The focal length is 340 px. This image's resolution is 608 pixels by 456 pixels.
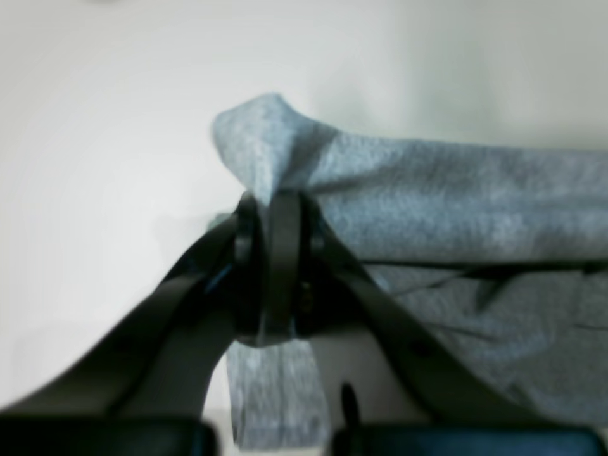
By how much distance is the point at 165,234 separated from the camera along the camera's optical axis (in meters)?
0.20

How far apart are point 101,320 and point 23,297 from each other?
4.7 cm

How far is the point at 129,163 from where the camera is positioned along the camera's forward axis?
0.21 m

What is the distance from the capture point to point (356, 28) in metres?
0.24

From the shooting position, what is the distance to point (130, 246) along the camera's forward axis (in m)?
0.20

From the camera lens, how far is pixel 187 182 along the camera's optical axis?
210 mm

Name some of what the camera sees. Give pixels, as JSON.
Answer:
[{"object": "T-shirt", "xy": [501, 209]}]

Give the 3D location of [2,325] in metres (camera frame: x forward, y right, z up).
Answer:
(0.183, -0.173, -0.056)

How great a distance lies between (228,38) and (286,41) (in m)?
0.04

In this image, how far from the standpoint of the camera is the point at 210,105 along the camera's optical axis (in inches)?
8.68

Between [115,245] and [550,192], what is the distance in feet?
0.84

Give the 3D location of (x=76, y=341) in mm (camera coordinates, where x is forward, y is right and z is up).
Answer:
(186, -130, -64)

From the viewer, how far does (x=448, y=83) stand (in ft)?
0.80

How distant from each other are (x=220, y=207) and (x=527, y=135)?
0.21 m

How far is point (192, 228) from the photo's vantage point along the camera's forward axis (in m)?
0.20
